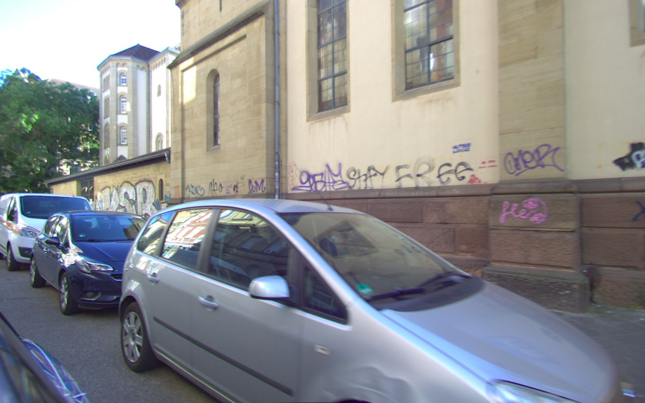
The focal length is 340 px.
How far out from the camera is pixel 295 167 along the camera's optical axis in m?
8.67

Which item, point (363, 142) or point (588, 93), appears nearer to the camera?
point (588, 93)

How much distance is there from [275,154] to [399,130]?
3.49m

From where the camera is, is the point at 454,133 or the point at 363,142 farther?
the point at 363,142

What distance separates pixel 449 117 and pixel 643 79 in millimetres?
2527

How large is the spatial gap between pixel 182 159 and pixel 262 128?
4.39 meters

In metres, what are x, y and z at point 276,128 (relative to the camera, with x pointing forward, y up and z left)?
(8.90, 1.85, 1.08)

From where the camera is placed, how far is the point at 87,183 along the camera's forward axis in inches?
820

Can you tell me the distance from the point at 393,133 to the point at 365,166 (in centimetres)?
90

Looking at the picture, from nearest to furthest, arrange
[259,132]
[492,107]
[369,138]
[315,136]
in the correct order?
[492,107] → [369,138] → [315,136] → [259,132]

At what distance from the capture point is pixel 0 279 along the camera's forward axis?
23.1 feet

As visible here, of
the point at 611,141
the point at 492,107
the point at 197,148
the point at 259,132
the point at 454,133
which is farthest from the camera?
the point at 197,148

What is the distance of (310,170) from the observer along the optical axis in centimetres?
830

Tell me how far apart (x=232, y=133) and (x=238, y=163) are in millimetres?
931

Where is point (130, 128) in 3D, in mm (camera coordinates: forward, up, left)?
(30133, 6274, 16777)

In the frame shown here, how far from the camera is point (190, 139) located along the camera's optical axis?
1146cm

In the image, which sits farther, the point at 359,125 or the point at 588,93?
the point at 359,125

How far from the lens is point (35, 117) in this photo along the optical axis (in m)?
23.3

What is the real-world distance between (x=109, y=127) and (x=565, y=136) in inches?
1382

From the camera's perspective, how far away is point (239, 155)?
31.4ft

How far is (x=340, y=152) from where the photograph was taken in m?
7.73

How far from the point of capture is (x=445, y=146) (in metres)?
6.15

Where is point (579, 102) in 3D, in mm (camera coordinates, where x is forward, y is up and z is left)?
(4855, 1374, -3801)
